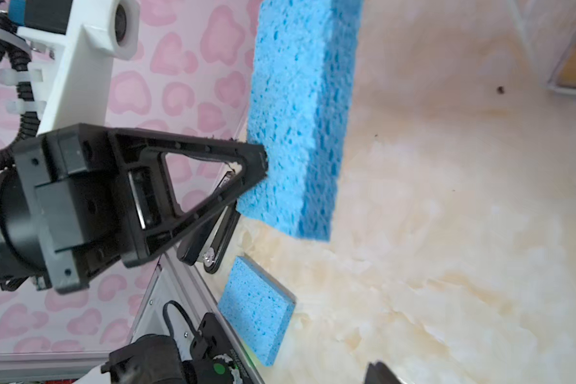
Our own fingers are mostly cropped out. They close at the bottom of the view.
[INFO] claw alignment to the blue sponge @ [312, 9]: 22 mm to the right; 92 mm up
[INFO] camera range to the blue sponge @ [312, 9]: 135 mm
